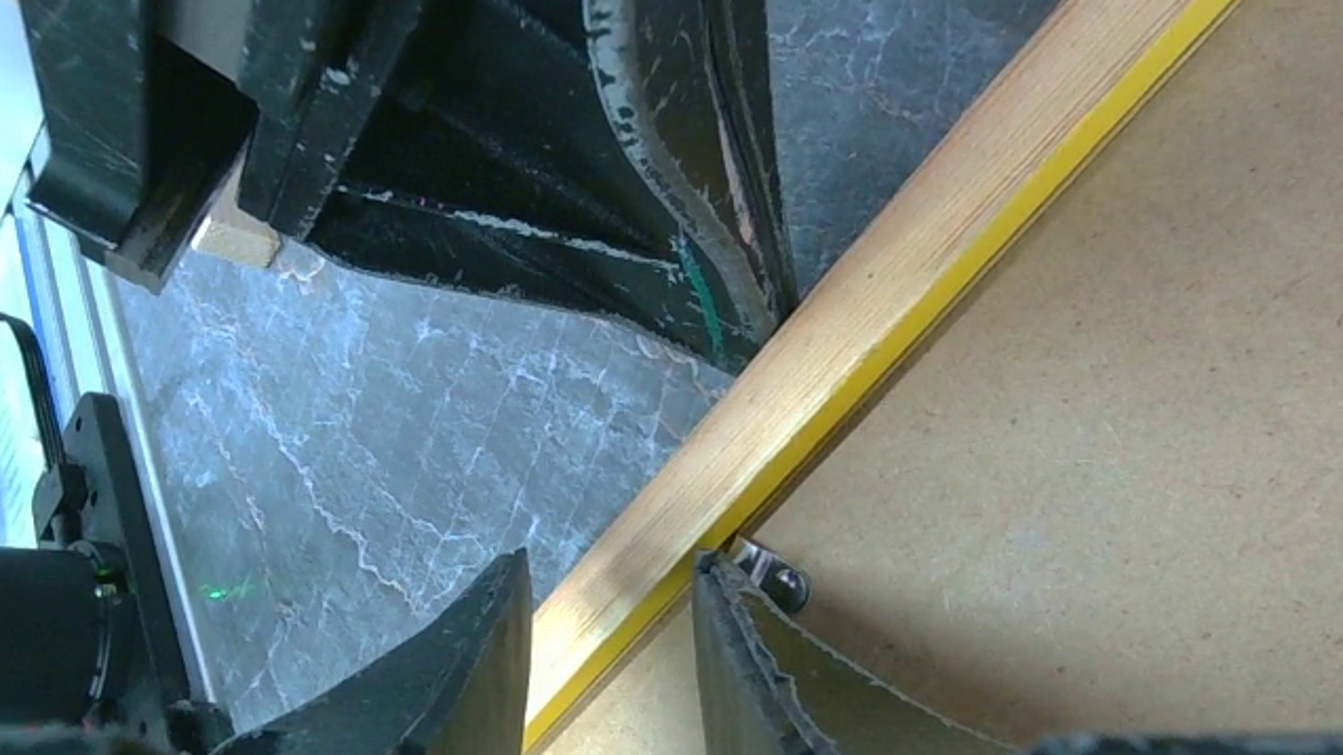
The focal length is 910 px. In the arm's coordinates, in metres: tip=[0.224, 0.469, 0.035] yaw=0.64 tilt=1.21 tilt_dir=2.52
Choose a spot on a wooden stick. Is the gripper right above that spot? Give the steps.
Wooden stick: pixel (1137, 11)
Spot straight below the gripper: (636, 574)
Offset right in the picture ≈ 0.083 m
Offset up in the picture ≈ 0.065 m
Picture right, in the arm's axes = (cos(yaw), sin(yaw)) = (cos(0.64), sin(0.64)) = (0.802, 0.597)
Picture up, in the arm's axes = (-sin(yaw), cos(yaw)) = (-0.597, 0.802)
Move = offset right × picture right + offset up × picture up = 0.083 × (0.802, 0.597) + 0.065 × (-0.597, 0.802) = (0.028, 0.102) m
Goal = tip + move = (0.224, 0.469) + (0.028, 0.102) = (0.252, 0.571) m
Length of the move = √(0.028² + 0.102²) = 0.106 m
Lined up (within 0.02 m)? 0.106 ≥ 0.02, so no
